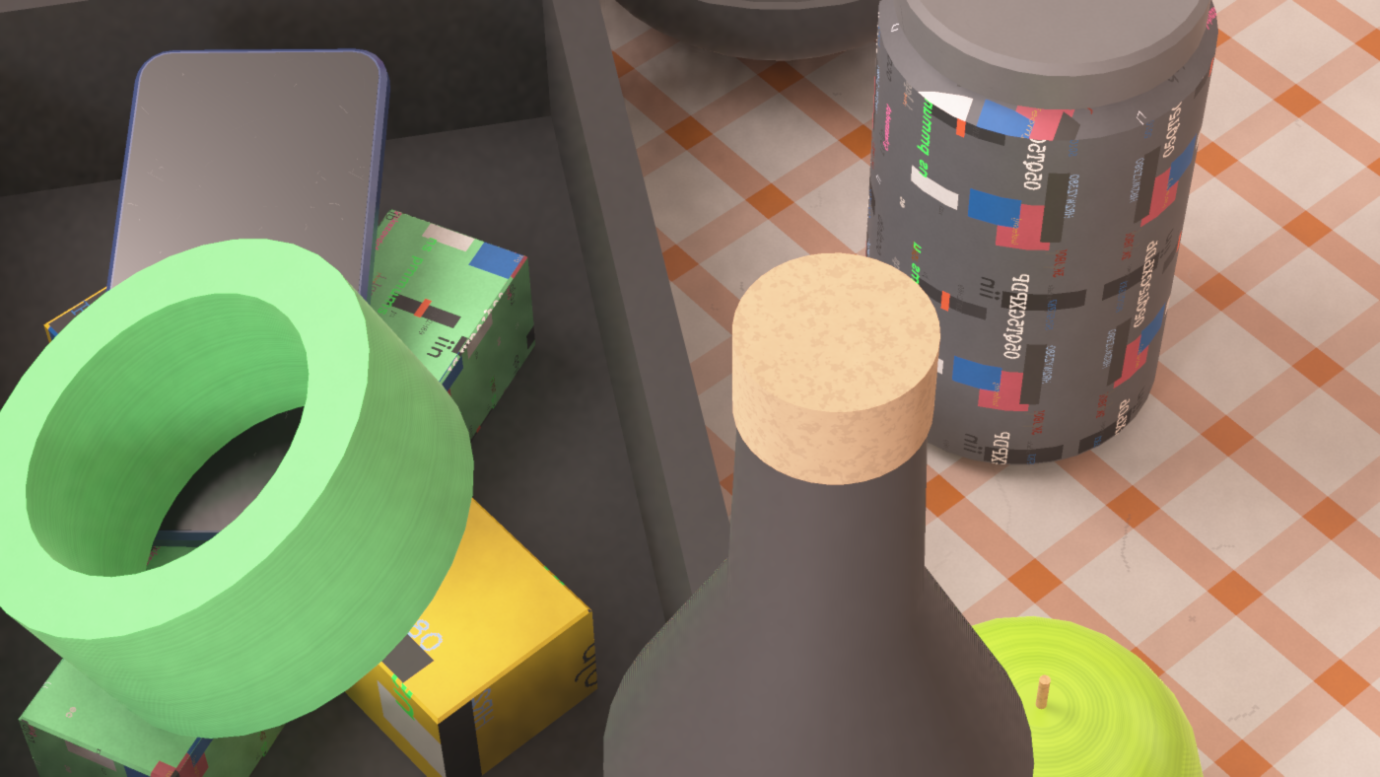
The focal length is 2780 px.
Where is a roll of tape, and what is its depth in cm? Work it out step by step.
Pixel: (291, 552)
Edge pixels: (61, 656), (390, 327)
Size in pixels = sqrt((390 - 61)**2 + (656 - 327)**2) = 465 px
Actual size ~ 10.4 cm
Distance = focal length * actual size / size in pixels = 2780 * 10.4 / 465 = 62.2 cm
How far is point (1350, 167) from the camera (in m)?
0.831
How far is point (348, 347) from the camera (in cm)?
62.0
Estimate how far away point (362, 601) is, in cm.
61.8
